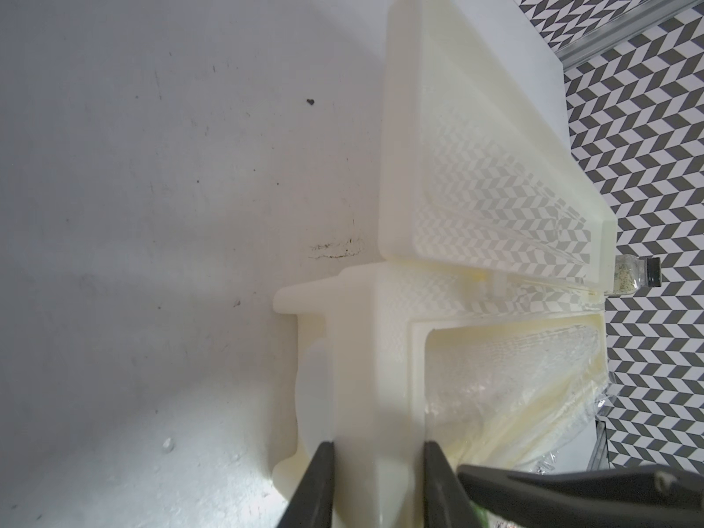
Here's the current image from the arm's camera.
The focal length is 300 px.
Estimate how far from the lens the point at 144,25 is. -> around 11.8 centimetres
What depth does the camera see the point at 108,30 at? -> around 11.0 centimetres
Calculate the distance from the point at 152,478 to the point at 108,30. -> around 15.6 centimetres
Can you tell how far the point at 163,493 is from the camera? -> around 10.6 centimetres
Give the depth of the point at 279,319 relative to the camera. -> around 14.5 centimetres
